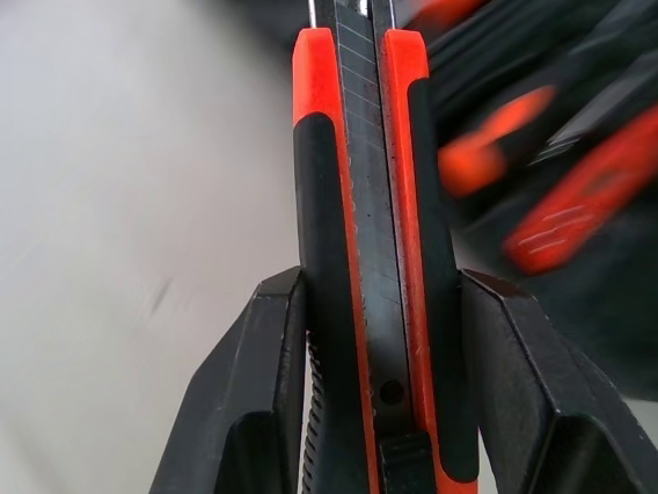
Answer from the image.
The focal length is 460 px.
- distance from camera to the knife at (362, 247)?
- Looks like 9.5 centimetres.
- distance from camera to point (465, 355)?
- Looks like 8.9 centimetres.
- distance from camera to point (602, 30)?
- Looks like 17.4 centimetres.
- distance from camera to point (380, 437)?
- Looks like 8.7 centimetres.
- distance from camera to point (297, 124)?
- Looks like 9.7 centimetres.
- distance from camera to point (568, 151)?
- Looks like 16.1 centimetres.
